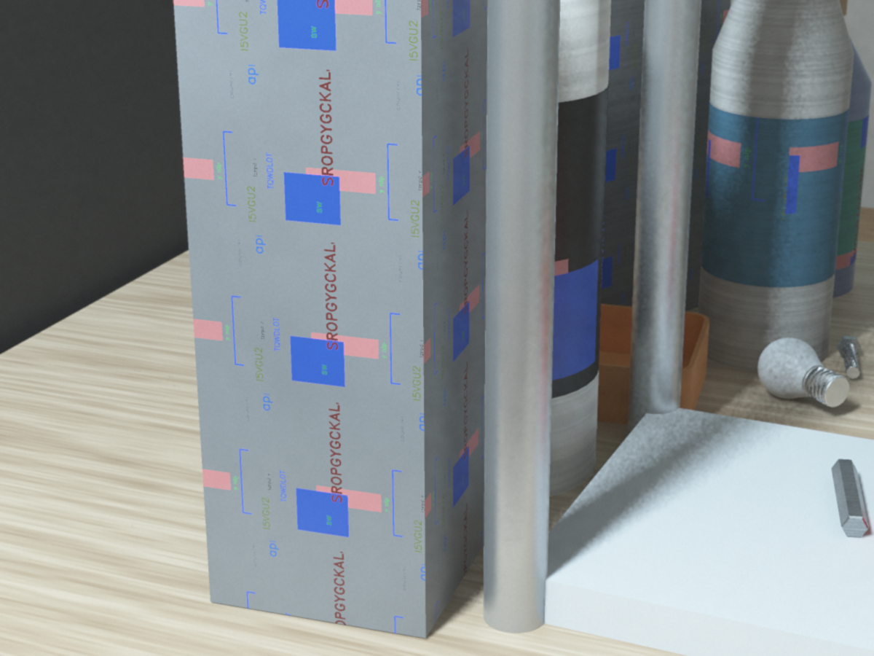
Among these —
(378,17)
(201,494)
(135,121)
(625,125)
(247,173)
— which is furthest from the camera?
(135,121)

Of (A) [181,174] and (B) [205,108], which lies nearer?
(B) [205,108]

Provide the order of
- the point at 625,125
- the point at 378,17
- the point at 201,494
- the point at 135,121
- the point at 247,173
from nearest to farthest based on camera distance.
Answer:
the point at 378,17
the point at 247,173
the point at 201,494
the point at 625,125
the point at 135,121

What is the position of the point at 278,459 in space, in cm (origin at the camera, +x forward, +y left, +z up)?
(50.5, 5.0, -4.1)

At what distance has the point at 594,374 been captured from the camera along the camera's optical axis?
0.608 meters

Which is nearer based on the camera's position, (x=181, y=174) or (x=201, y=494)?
(x=201, y=494)

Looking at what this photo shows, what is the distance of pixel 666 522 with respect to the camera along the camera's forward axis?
0.551 m

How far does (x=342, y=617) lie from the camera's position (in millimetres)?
517

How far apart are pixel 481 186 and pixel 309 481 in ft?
0.356

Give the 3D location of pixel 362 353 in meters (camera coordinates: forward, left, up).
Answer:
(0.483, 0.022, -0.008)

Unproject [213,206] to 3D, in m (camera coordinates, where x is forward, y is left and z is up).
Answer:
(0.482, 0.067, 0.036)

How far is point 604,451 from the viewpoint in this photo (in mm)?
642

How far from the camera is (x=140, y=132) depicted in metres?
0.850

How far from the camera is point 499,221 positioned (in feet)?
1.538

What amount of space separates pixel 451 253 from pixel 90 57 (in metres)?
0.370

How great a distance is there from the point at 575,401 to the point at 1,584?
0.702 ft

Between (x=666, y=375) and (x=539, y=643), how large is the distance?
15.8 centimetres

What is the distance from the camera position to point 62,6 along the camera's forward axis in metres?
0.771

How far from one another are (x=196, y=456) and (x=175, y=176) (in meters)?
0.287

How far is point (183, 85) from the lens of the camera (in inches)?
18.55

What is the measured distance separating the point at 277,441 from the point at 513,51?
143 millimetres

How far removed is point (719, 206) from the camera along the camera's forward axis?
27.88 inches
